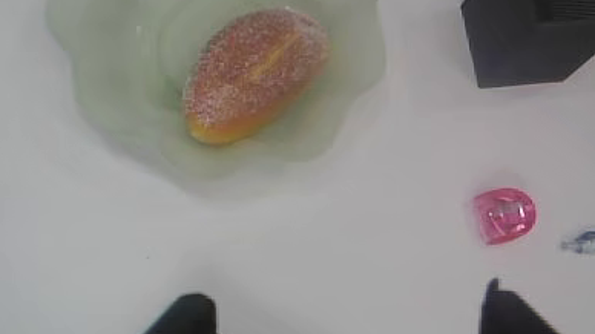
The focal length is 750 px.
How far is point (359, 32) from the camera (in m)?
0.519
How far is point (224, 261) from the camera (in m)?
0.497
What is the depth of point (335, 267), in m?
0.508
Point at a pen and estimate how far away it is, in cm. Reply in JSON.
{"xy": [594, 242], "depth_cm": 53.5}
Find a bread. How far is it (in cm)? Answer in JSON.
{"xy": [256, 66], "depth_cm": 47.6}
